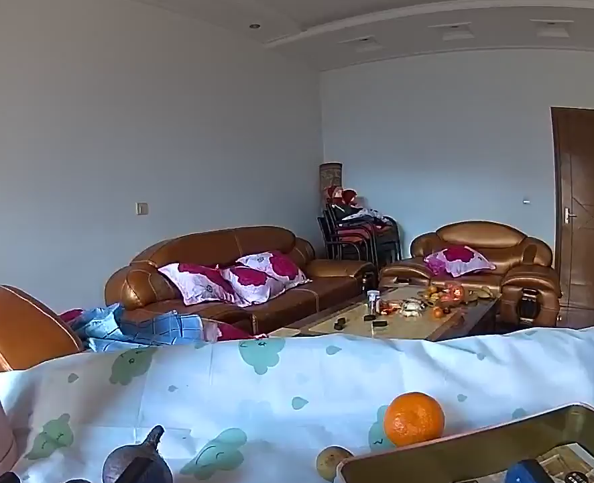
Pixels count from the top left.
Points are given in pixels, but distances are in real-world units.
**Question:** Distance, the point at (555, 194) to the point at (166, 390)? No need to be exact.
**Answer:** 4.3 m.

**Question:** What's the range from the camera to the point at (518, 237)? No need to be exact.
**Answer:** 3.5 m.

**Question:** Which would the camera see as farther away: the point at (166, 390) or the point at (514, 447)?
**Answer:** The point at (166, 390).

**Question:** So how far away from us is the point at (555, 194) in this picture? No need to be exact.
**Answer:** 3.6 m.

**Question:** How far into the scene is the point at (526, 114), counting from the camera? No need to be exact.
**Answer:** 3.7 m.

